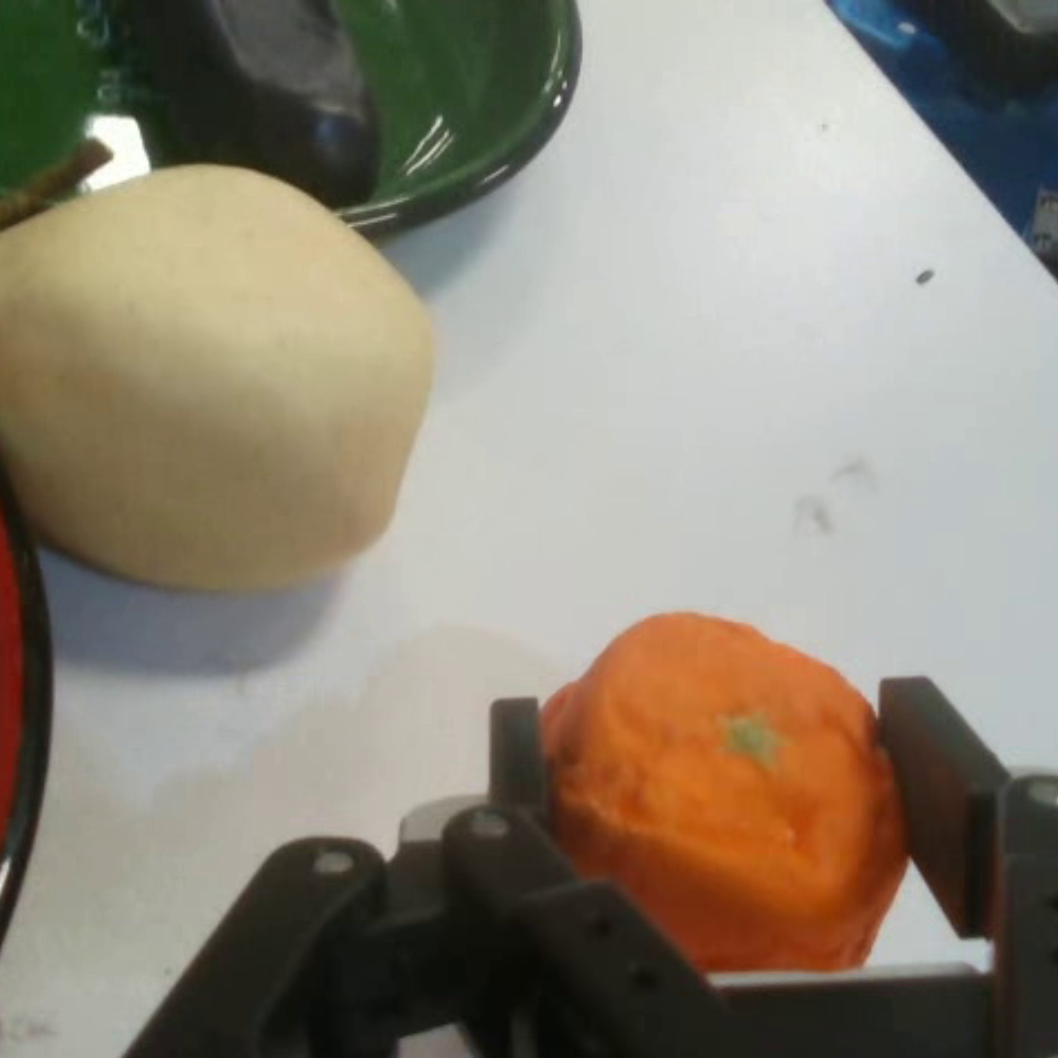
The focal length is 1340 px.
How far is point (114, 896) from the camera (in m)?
0.219
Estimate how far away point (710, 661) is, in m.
0.181
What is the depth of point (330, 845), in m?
0.138
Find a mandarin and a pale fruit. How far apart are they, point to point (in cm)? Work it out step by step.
Mandarin: pixel (727, 787), depth ~ 16.3 cm
Pale fruit: pixel (181, 378), depth ~ 21.3 cm
Gap across the image ~ 9.5 cm
Depth gap = 21.3 - 16.3 = 5.0 cm
Total distance = sqrt(gap across the image**2 + depth gap**2) = sqrt(9.5**2 + 5.0**2) = 10.7 cm
